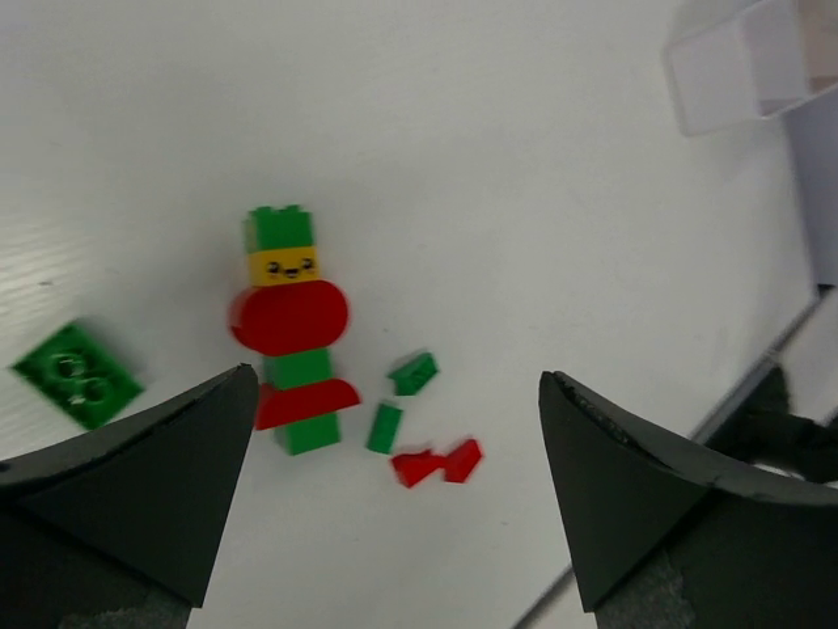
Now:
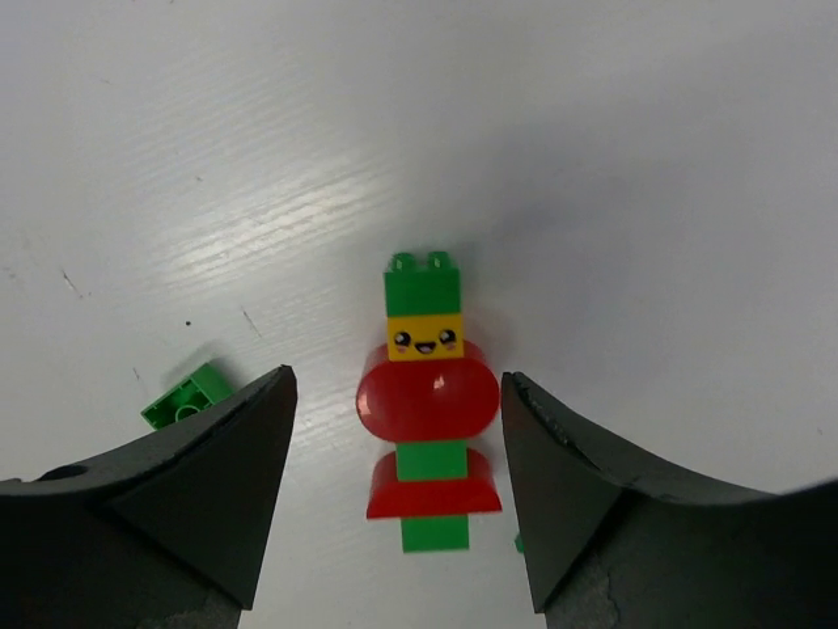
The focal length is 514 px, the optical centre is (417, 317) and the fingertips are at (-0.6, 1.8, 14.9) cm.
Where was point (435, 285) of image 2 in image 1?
[294, 225]
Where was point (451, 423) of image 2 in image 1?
[316, 334]
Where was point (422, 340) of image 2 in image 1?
[288, 267]
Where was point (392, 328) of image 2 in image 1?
[262, 259]
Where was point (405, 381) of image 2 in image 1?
[278, 303]
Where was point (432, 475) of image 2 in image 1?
[305, 380]
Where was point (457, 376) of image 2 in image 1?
[318, 295]
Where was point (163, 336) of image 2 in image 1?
[16, 297]
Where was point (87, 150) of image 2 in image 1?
out of view
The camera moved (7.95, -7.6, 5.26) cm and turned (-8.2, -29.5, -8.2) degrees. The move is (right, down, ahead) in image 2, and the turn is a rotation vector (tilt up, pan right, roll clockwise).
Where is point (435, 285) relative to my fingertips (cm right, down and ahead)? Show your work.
Same point in image 1: (294, 225)
Lens distortion: small
With the camera's turn undone = (294, 225) rotated by (8.2, 29.5, 8.2) degrees = (586, 145)
Parallax in x = 586 − 435 = 151 px
Pixels from centre = 586 − 417 = 169 px
Depth = (focal length × move right − pixels from centre × move ahead) ÷ parallax = (514 × 7.95 − 169 × 5.26) ÷ 151 = (4086.3 − 888.94) ÷ 151 = 3197.36 ÷ 151 = 21.2 cm
Right of the camera = (x − centre x) × depth ÷ focal length = (435 − 417) × 21.2 ÷ 514 = 0.7 cm
Down from the camera = (y − centre y) × depth ÷ focal length = (285 − 317) × 21.2 ÷ 514 = -1.3 cm
From the fingertips = (right, down, depth) − fingertips = (0.7, -1.3, 21.2) − (-0.6, 1.8, 14.9) = (1.3, -3.1, 6.3) cm
Is that point where the fingertips would close? no
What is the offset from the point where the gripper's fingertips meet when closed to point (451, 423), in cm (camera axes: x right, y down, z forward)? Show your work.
Same point in image 1: (316, 334)
Lens distortion: small
With the camera's turn undone = (316, 334) rotated by (8.2, 29.5, 8.2) degrees = (592, 263)
Parallax in y = 263 − 423 = -160 px
Pixels from centre = 263 − 317 = -54 px
Depth = (focal length × move down − pixels from centre × move ahead) ÷ parallax = (514 × (-7.6) − (-54) × 5.26) ÷ (-160) = (-3906.4 − (-284.04)) ÷ (-160) = -3622.36 ÷ (-160) = 22.6 cm
Right of the camera = (x − centre x) × depth ÷ focal length = (451 − 417) × 22.6 ÷ 514 = 1.5 cm
Down from the camera = (y − centre y) × depth ÷ focal length = (423 − 317) × 22.6 ÷ 514 = 4.7 cm
From the fingertips = (right, down, depth) − fingertips = (1.5, 4.7, 22.6) − (-0.6, 1.8, 14.9) = (2.1, 2.9, 7.7) cm
Is that point where the fingertips would close? no
